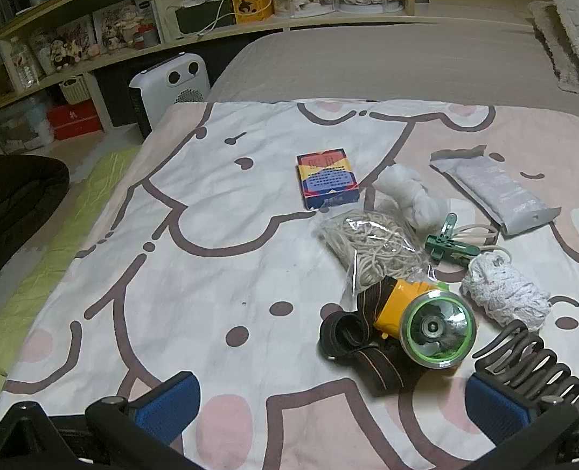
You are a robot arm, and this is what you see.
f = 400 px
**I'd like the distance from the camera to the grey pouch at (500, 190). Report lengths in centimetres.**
Approximately 39.6 centimetres.

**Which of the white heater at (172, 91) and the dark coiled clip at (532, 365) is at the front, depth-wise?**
The dark coiled clip is nearer.

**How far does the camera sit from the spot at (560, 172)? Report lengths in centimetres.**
It's 43.1 centimetres away.

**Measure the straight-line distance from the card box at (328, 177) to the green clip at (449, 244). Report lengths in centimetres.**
Around 16.3 centimetres.

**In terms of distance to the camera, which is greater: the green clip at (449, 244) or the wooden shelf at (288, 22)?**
It would be the wooden shelf.

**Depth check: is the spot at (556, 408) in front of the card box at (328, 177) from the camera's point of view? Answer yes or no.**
yes

